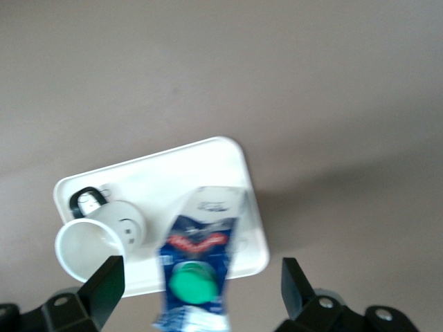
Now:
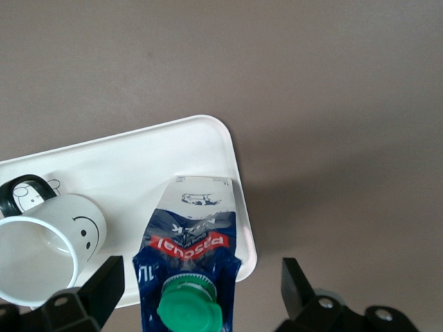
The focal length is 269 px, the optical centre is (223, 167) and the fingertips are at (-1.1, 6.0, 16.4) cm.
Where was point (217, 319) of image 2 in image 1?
[212, 292]
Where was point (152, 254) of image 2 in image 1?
[171, 247]
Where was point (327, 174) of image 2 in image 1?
[331, 182]
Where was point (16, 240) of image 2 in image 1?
[81, 236]
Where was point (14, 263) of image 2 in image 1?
[81, 253]
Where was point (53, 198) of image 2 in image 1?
[106, 204]
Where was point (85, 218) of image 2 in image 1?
[129, 220]
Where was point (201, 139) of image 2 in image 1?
[218, 156]
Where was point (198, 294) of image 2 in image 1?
[201, 275]
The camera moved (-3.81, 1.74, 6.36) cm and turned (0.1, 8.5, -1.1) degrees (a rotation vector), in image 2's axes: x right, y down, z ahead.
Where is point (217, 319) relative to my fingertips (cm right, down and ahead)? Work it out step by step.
In image 1: (212, 292)
Lens distortion: small
With the camera's turn undone = (212, 292) rotated by (-0.1, -8.5, 1.1) degrees = (169, 294)
Disparity in x = 169 - 217 = -48 px
Pixels from centre = 169 - 223 = -54 px
Depth = (focal length · move right - pixels from centre · move ahead) / disparity = (269 · (-3.81) - (-54) · 6.36) / (-48) = (-1024.89 - (-343.44)) / (-48) = -681.45 / (-48) = 14.2 cm
Right of the camera = (x - centre x) · depth / focal length = (217 - 223) · 14.2 / 269 = -0.3 cm
Down from the camera = (y - centre y) · depth / focal length = (319 - 167) · 14.2 / 269 = 8.0 cm
Offset = (right, down, depth) - fingertips = (-0.3, 8.0, 14.2) - (-1.1, 6.0, 16.4) = (0.8, 2.0, -2.2) cm
Would the fingertips close on that exact spot? no
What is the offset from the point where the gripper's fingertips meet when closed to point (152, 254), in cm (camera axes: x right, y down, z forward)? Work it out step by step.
In image 1: (171, 247)
Lens distortion: small
With the camera's turn undone = (171, 247) rotated by (-0.1, -8.5, 1.1) degrees = (126, 249)
Disparity in x = 126 - 152 = -26 px
Pixels from centre = 126 - 223 = -97 px
Depth = (focal length · move right - pixels from centre · move ahead) / disparity = (269 · (-3.81) - (-97) · 6.36) / (-26) = (-1024.89 - (-616.92)) / (-26) = -407.97 / (-26) = 15.7 cm
Right of the camera = (x - centre x) · depth / focal length = (152 - 223) · 15.7 / 269 = -4.1 cm
Down from the camera = (y - centre y) · depth / focal length = (254 - 167) · 15.7 / 269 = 5.1 cm
Offset = (right, down, depth) - fingertips = (-4.1, 5.1, 15.7) - (-1.1, 6.0, 16.4) = (-3.0, -0.9, -0.7) cm
Would the fingertips close on that exact spot? maybe
